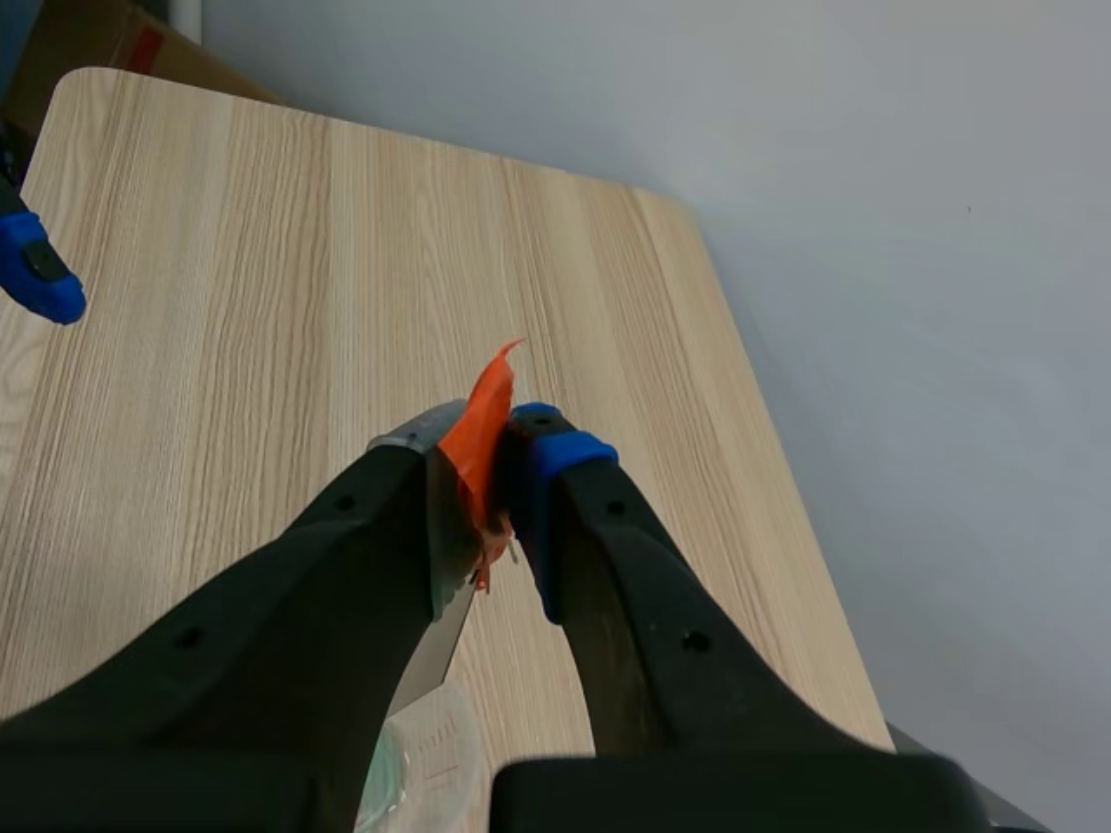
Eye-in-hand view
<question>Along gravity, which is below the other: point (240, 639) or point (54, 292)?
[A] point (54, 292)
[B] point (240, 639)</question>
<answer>A</answer>
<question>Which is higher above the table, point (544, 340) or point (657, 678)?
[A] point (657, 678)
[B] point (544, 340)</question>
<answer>A</answer>
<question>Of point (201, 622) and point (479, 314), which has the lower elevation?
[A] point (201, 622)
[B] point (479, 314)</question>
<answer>B</answer>
